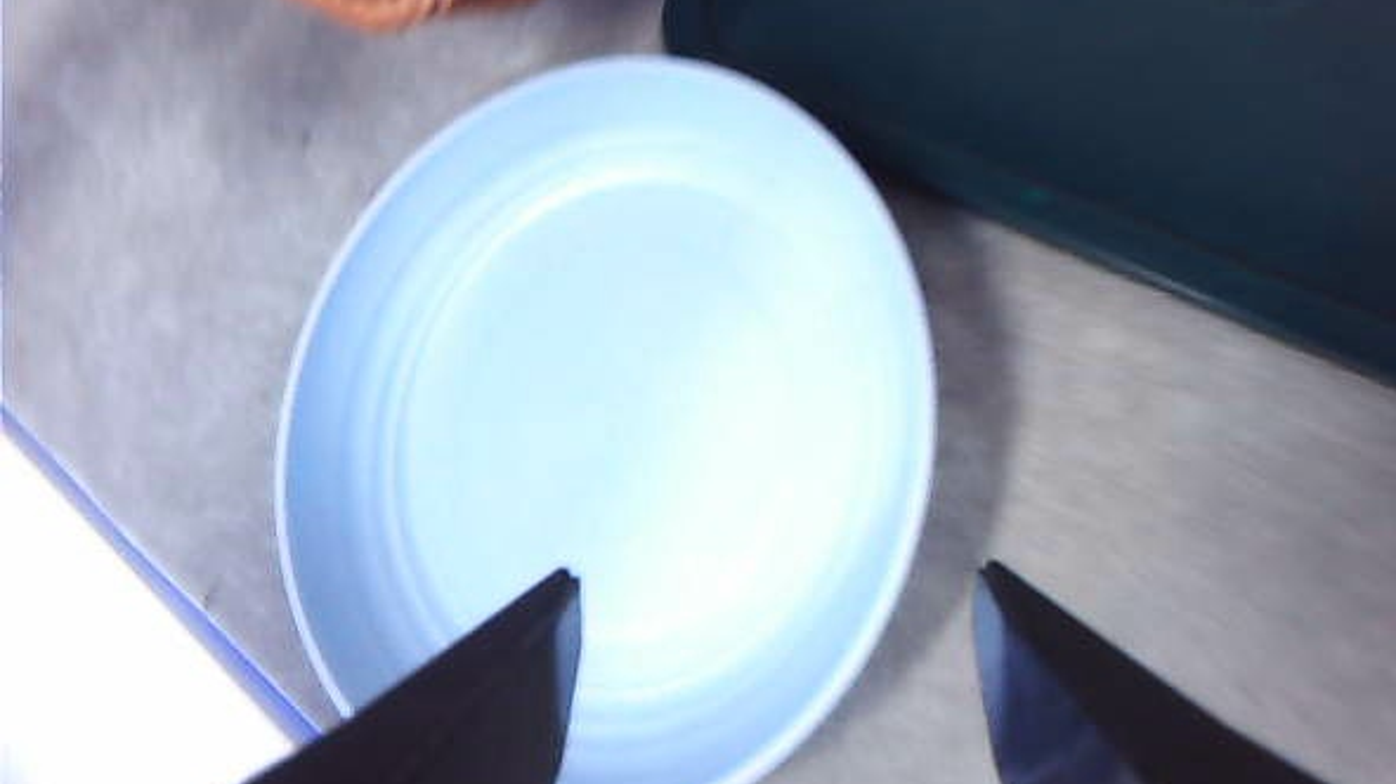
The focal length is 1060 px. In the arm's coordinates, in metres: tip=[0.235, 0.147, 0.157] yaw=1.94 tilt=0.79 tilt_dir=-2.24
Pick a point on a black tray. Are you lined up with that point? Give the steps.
Black tray: at (1177, 27)
Where the gripper would land if lowered straight down: (1049, 631)
Error right in the picture ~ 0.040 m
Error up in the picture ~ 0.137 m
Picture right, in the arm's axes = (cos(yaw), sin(yaw)) = (cos(1.94), sin(1.94)) = (-0.361, 0.933)
Picture up, in the arm's axes = (-sin(yaw), cos(yaw)) = (-0.933, -0.361)
Move = error right * picture right + error up * picture up = 0.040 * (-0.361, 0.933) + 0.137 * (-0.933, -0.361) = (-0.142, -0.012) m
Goal = tip + move = (0.235, 0.147) + (-0.142, -0.012) = (0.093, 0.135) m
Distance to move = sqrt((-0.142)**2 + (-0.012)**2) = 0.143 m
Lined up (within 0.02 m)? 0.143 >= 0.02, so no
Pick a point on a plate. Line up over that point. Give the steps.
Plate: at (617, 336)
Where the gripper would land if lowered straight down: (1049, 631)
Error right in the picture ~ -0.115 m
Error up in the picture ~ 0.081 m
Picture right, in the arm's axes = (cos(yaw), sin(yaw)) = (cos(1.94), sin(1.94)) = (-0.361, 0.933)
Picture up, in the arm's axes = (-sin(yaw), cos(yaw)) = (-0.933, -0.361)
Move = error right * picture right + error up * picture up = -0.115 * (-0.361, 0.933) + 0.081 * (-0.933, -0.361) = (-0.034, -0.137) m
Goal = tip + move = (0.235, 0.147) + (-0.034, -0.137) = (0.201, 0.010) m
Distance to move = sqrt((-0.034)**2 + (-0.137)**2) = 0.141 m
Lined up before the move (within 0.02 m)? 0.141 >= 0.02, so no
